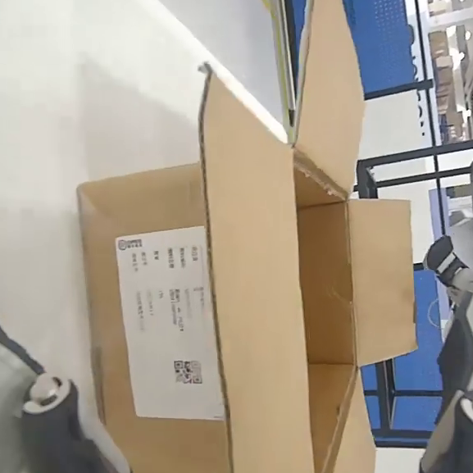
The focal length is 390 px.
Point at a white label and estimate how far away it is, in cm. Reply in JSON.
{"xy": [162, 269], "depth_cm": 25.2}
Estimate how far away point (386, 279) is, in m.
0.562
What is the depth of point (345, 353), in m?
0.530
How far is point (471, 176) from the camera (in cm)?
125.5
